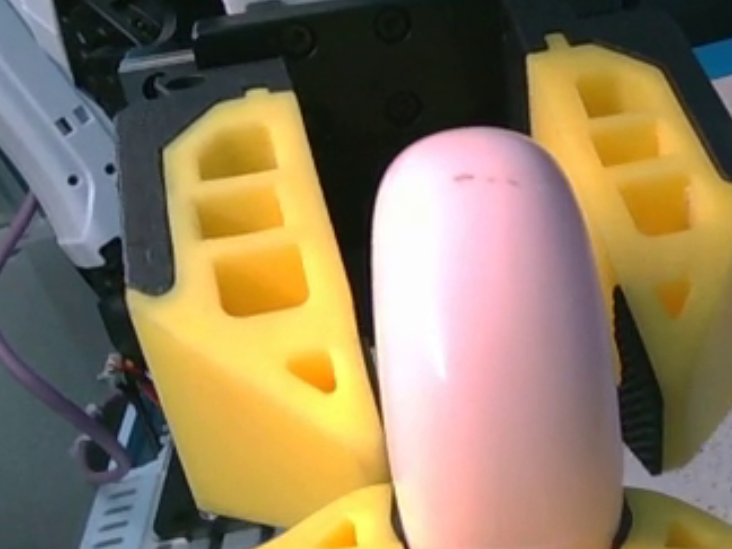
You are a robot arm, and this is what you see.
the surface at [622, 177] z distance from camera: 4.4 in
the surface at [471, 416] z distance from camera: 2.7 in
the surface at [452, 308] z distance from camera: 2.7 in
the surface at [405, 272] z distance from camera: 2.9 in
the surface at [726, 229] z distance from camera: 4.1 in
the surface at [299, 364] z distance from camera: 3.9 in
